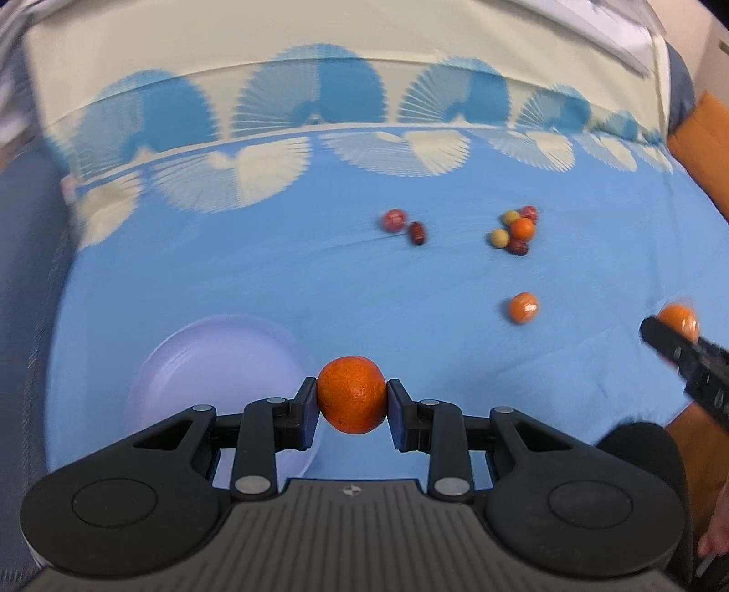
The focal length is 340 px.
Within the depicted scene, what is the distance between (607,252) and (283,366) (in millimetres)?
530

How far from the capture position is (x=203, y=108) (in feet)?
1.474

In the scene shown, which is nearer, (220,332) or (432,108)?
(220,332)

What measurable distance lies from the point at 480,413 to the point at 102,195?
2.154 ft

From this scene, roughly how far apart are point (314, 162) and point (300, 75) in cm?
15.8

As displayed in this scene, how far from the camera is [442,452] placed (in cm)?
7.3

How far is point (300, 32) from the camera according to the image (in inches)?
16.13

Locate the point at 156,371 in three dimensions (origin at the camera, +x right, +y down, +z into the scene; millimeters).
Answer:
(-208, 70, 306)

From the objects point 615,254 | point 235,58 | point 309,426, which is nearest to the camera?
point 309,426

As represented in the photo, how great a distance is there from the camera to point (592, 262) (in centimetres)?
43.4

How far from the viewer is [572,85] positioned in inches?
22.46

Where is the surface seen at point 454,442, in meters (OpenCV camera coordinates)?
(0.025, 0.035, 0.077)

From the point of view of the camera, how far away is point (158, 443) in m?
0.075

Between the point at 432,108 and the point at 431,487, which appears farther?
the point at 432,108

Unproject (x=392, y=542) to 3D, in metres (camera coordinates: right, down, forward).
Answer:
(0.006, 0.039, 0.046)

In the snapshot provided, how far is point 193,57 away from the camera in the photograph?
14.98 inches

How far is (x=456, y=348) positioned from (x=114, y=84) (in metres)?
0.636

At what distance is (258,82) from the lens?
45.2cm

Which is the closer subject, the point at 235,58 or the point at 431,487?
the point at 431,487

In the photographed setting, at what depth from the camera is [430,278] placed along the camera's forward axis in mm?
407

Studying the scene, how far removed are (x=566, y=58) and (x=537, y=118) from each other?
186 millimetres

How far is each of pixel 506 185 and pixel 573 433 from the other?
1.352 ft

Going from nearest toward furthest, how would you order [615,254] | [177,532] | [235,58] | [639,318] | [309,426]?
[177,532], [309,426], [639,318], [235,58], [615,254]
